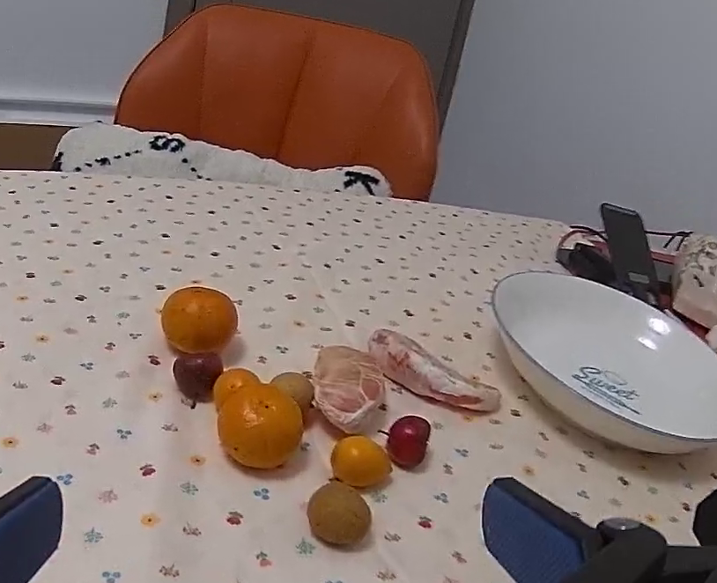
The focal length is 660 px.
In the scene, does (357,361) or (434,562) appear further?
(357,361)

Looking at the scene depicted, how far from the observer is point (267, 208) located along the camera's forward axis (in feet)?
1.99

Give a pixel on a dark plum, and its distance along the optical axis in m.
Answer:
[195,376], 0.326 m

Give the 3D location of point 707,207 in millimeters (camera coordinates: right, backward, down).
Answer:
(675, -1129, -167)

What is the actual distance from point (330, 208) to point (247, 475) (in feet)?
1.28

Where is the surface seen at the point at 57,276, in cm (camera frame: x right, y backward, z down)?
(-20.0, -40.7, -1.1)

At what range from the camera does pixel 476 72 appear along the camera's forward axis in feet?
6.18

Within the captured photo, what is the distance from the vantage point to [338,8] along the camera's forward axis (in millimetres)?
1769

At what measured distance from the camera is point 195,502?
0.27 meters

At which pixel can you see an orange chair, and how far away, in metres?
[282,101], 0.976 metres

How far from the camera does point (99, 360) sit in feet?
1.12

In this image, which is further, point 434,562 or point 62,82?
point 62,82

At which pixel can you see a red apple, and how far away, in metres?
(407, 440), 0.319 metres

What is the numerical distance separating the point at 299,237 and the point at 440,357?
185 mm

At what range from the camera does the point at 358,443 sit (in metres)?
0.30

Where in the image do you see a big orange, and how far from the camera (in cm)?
(260, 438), 28.5 cm

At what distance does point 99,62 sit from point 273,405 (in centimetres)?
163.9

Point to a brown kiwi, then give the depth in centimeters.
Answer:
(339, 512), 26.1 centimeters

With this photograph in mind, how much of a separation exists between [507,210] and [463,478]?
4.843 feet

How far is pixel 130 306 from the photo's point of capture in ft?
1.29

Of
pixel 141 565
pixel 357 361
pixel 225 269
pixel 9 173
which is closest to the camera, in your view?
pixel 141 565

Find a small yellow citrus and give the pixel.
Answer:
(358, 462)

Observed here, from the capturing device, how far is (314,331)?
1.387 feet
